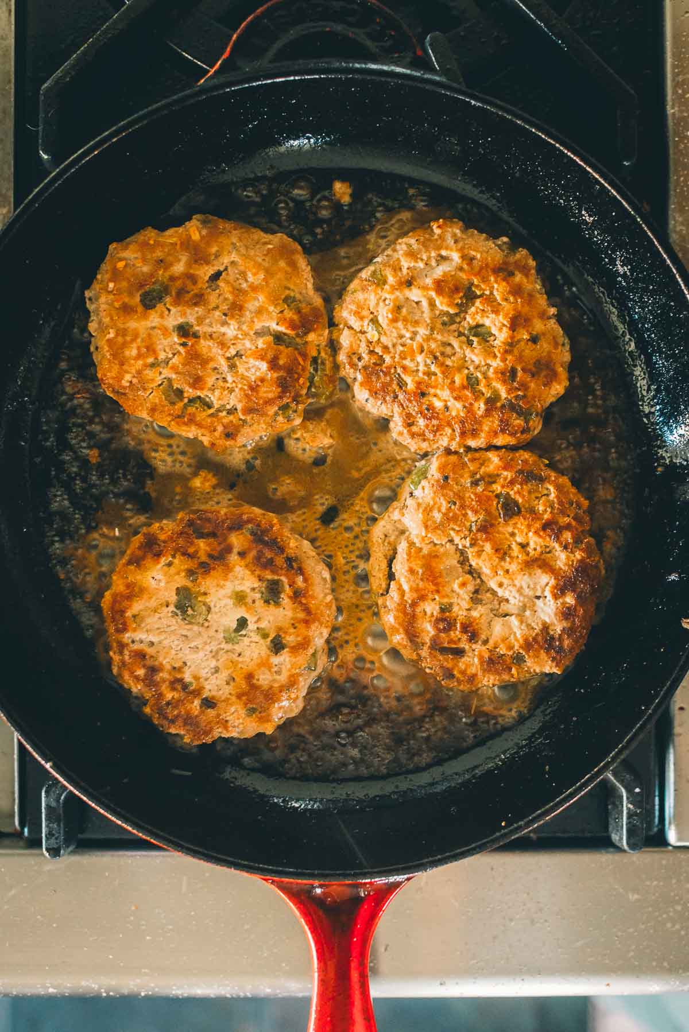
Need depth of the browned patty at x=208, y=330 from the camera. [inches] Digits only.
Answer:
16.9
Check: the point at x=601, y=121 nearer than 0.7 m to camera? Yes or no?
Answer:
Yes
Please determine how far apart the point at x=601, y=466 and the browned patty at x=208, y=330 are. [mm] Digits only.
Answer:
162
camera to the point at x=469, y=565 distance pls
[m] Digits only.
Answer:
0.434
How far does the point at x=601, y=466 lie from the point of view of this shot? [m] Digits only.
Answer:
0.462
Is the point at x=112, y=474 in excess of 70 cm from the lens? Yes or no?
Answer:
No
